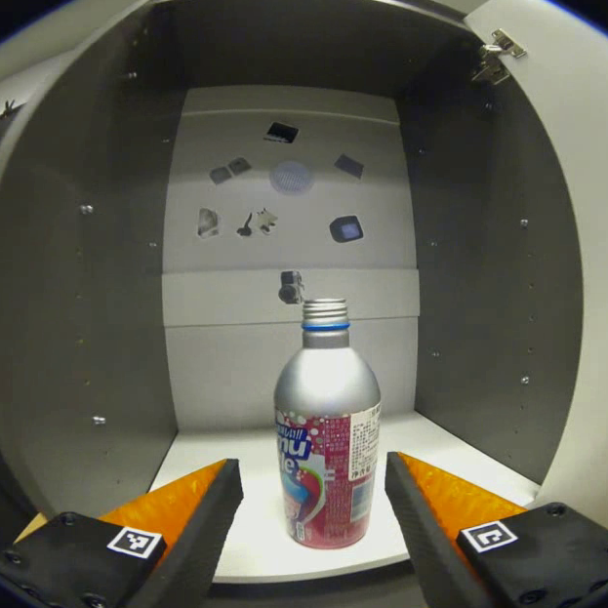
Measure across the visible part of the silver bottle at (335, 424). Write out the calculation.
Real span ≈ 5.8 cm
Edges: (274, 424), (379, 424)
Span in pixels = 379 − 274 = 105 px
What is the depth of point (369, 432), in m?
0.159
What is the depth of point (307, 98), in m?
0.405
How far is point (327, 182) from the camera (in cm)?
42.2
